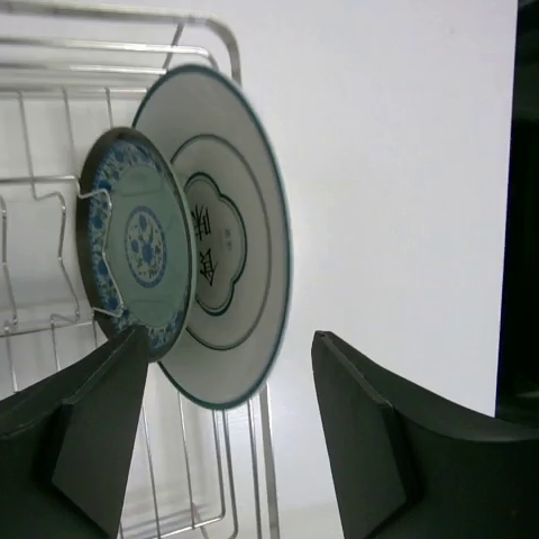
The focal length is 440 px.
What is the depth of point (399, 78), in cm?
44.2
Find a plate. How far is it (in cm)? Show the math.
Position in the image: (195, 115)
Edges: (199, 67), (237, 405)
Span in pixels = sqrt((237 - 199)^2 + (405 - 67)^2) = 340 px
Physical span ≈ 18.0 cm
Depth = focal length * physical span / span in pixels = 440 * 18.0 / 340 = 23.3 cm
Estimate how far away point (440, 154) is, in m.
0.47
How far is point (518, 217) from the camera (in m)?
0.70
